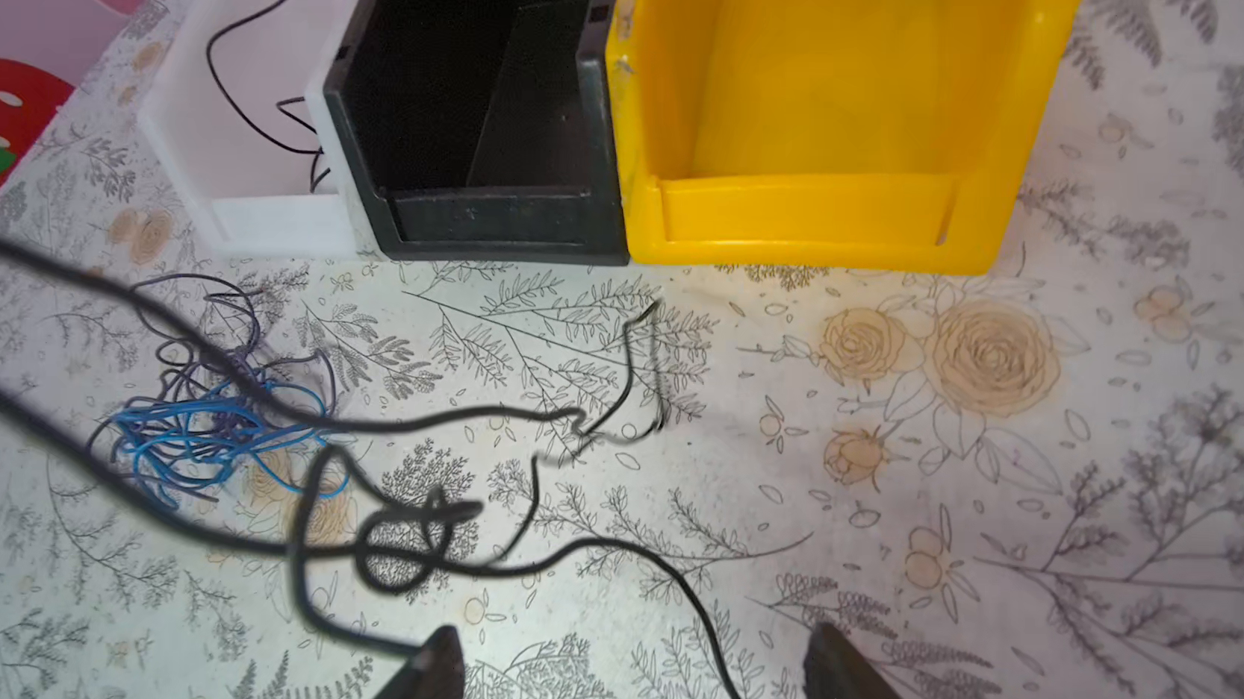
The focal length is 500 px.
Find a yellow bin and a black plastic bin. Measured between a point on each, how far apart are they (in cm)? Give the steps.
Yellow bin: pixel (833, 72), depth ≈ 22.2 cm
Black plastic bin: pixel (465, 85), depth ≈ 26.0 cm
Offset across the image ≈ 17.6 cm
Depth offset = 26.0 - 22.2 = 3.8 cm
Total distance = sqrt(offset across the image^2 + depth offset^2) = sqrt(17.6^2 + 3.8^2) = 18.0 cm
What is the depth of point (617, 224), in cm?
18.5
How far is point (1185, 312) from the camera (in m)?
0.160
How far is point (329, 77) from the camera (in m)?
0.199
